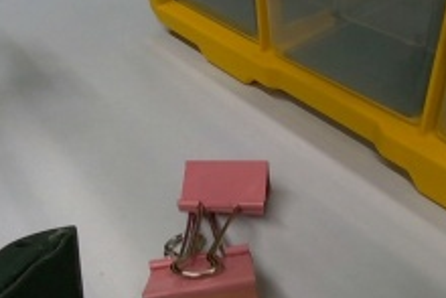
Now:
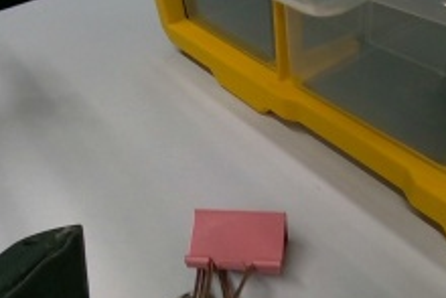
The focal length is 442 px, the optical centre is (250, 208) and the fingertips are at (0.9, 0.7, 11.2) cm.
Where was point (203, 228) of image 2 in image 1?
[193, 176]
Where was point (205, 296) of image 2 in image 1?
[196, 235]
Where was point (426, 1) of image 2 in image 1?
out of view
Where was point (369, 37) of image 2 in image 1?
[344, 13]
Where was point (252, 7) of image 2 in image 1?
out of view
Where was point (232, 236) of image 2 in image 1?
[219, 182]
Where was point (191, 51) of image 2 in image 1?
[180, 30]
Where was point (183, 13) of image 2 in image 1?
out of view
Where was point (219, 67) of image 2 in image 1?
[206, 43]
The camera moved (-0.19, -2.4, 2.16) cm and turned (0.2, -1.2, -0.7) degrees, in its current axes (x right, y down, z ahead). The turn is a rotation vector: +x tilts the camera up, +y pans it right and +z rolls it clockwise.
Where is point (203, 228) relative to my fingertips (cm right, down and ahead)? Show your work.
In image 1: (193, 176)
Lens distortion: small
Corrected for the turn = (193, 176) rotated by (-0.2, 1.2, 0.7) degrees = (203, 177)
Disparity in y = 177 - 228 = -51 px
Pixels from centre = 177 - 208 = -31 px
Depth = (focal length * move down - pixels from centre * move ahead) / disparity = (442 * (-2.4) - (-31) * 2.16) / (-51) = (-1060.8 - (-66.96)) / (-51) = -993.84 / (-51) = 19.5 cm
Right of the camera = (x - centre x) * depth / focal length = (203 - 250) * 19.5 / 442 = -2.1 cm
Down from the camera = (y - centre y) * depth / focal length = (228 - 208) * 19.5 / 442 = 0.9 cm
From the fingertips = (right, down, depth) - fingertips = (-2.1, 0.9, 19.5) - (0.9, 0.7, 11.2) = (-3.0, 0.2, 8.3) cm
Between the fingers? no
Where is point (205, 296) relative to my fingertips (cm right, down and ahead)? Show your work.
In image 1: (196, 235)
Lens distortion: small
Corrected for the turn = (196, 235) rotated by (-0.2, 1.2, 0.7) degrees = (205, 236)
Disparity in y = 236 - 296 = -60 px
Pixels from centre = 236 - 208 = 28 px
Depth = (focal length * move down - pixels from centre * move ahead) / disparity = (442 * (-2.4) - 28 * 2.16) / (-60) = (-1060.8 - 60.48) / (-60) = -1121.28 / (-60) = 18.7 cm
Right of the camera = (x - centre x) * depth / focal length = (205 - 250) * 18.7 / 442 = -1.9 cm
Down from the camera = (y - centre y) * depth / focal length = (296 - 208) * 18.7 / 442 = 3.7 cm
From the fingertips = (right, down, depth) - fingertips = (-1.9, 3.7, 18.7) - (0.9, 0.7, 11.2) = (-2.8, 3.0, 7.5) cm
Between the fingers? no
